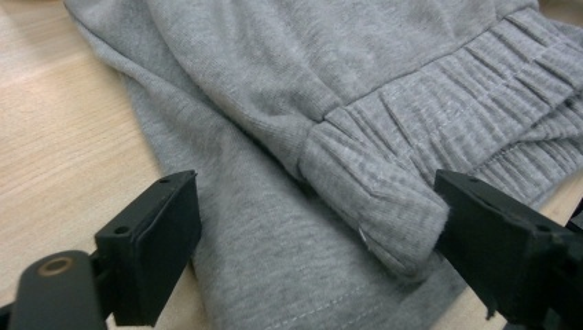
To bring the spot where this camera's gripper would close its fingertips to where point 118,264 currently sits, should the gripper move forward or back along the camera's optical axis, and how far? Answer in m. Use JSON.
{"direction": "back", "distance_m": 0.054}

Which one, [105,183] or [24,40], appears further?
[24,40]

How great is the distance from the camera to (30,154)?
4.36 inches

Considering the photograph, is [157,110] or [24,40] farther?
[24,40]

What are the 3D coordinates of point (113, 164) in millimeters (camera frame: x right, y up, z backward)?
(-68, 0, -113)

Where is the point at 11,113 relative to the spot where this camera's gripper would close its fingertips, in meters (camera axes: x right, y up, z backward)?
(-0.121, 0.028, -0.004)

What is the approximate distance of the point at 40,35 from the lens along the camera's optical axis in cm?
14.0

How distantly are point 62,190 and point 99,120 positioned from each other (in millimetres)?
32

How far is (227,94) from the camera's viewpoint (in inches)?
4.01

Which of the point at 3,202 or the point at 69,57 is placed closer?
the point at 3,202

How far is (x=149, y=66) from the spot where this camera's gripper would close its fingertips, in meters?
0.081

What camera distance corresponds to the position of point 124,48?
0.394ft

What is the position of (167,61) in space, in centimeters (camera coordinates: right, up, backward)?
(-4.9, 4.1, -11.7)

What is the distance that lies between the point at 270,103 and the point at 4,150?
0.330 feet

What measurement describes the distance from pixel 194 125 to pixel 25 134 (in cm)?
7.0

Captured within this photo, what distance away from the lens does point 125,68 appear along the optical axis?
0.372 ft

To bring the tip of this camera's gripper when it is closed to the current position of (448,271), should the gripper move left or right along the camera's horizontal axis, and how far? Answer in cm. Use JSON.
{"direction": "right", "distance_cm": 3.7}

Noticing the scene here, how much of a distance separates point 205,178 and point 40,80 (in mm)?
94

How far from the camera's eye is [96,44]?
0.121 m

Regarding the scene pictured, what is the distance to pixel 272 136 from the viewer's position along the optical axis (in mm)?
96

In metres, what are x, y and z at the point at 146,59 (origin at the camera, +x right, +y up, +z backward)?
(-0.058, 0.042, -0.118)

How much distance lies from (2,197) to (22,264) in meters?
0.027

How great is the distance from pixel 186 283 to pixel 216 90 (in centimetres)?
6.2

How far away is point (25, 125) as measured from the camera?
0.381ft

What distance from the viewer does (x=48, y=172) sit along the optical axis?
0.354 ft
